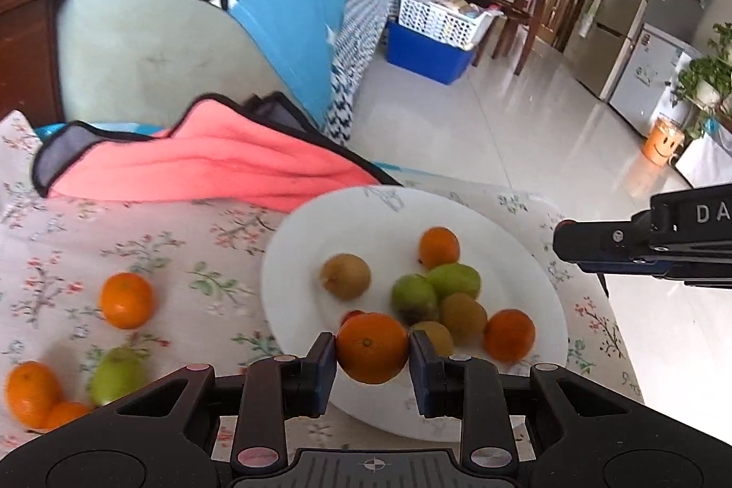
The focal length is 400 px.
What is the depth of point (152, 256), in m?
0.234
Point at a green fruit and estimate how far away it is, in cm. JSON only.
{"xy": [118, 375], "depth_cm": 15.0}
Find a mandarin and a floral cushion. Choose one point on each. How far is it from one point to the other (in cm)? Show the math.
Mandarin: at (372, 346), depth ≈ 13.5 cm
Floral cushion: at (108, 239), depth ≈ 23.2 cm
Difference in the image plane ≈ 18.9 cm
Depth difference = 23.2 − 13.5 = 9.7 cm
Total distance = √(difference in the image plane² + depth difference²) = √(18.9² + 9.7²) = 21.2 cm
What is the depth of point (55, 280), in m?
0.193
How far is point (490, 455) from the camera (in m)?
0.061
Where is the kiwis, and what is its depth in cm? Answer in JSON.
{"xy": [345, 275], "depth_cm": 22.6}
